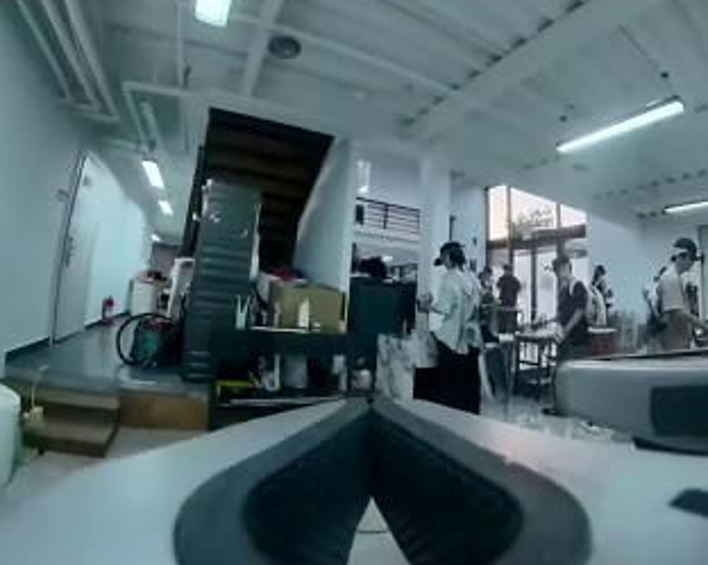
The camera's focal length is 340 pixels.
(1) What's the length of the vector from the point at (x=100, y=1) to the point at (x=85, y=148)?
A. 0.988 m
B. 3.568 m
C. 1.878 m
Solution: C.
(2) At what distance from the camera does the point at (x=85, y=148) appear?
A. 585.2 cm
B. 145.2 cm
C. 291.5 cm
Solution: C.
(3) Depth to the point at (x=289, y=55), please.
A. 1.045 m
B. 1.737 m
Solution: B.
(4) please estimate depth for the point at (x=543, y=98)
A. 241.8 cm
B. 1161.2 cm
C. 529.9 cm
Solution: A.
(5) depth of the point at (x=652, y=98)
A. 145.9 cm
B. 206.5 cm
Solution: B.
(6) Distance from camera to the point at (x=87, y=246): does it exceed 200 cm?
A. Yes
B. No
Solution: A.
